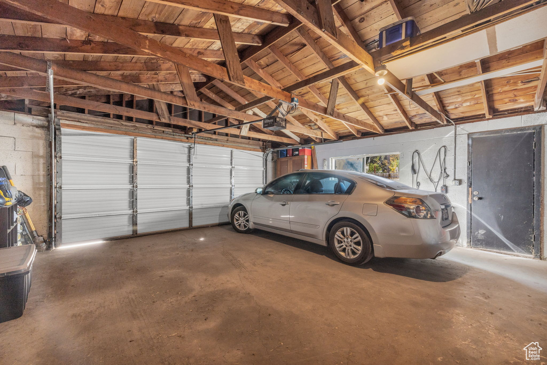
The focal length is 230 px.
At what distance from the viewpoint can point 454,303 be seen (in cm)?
241

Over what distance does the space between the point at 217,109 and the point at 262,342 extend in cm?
384

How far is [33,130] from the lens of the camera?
4.45 meters

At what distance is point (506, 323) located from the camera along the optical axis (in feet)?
6.86

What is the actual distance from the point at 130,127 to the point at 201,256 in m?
3.78

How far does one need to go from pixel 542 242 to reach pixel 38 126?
9.76 metres

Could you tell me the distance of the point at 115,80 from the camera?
3414mm

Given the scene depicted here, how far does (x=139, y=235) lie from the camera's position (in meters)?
5.54

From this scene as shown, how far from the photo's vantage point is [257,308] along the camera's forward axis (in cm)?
231

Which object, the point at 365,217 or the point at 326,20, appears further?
the point at 365,217

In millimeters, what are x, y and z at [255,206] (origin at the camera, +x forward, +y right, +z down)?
(4996, -395, 531)

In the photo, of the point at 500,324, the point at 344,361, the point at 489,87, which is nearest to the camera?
the point at 344,361

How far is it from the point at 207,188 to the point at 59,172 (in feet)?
10.6

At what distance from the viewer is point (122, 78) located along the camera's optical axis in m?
4.19

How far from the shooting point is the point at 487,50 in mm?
2590

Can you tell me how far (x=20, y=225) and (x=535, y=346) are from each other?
708cm

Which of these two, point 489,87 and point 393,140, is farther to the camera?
point 393,140

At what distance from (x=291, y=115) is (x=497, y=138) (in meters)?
4.54

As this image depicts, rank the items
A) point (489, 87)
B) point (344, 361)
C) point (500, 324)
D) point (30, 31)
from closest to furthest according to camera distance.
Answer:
point (344, 361)
point (500, 324)
point (30, 31)
point (489, 87)

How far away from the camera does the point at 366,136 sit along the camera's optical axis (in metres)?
6.49

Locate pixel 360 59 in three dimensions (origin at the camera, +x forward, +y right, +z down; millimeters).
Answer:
(2609, 1008, -1424)

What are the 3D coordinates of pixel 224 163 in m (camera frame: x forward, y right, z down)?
(7.11, -1.54, -0.59)

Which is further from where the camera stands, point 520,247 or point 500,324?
point 520,247
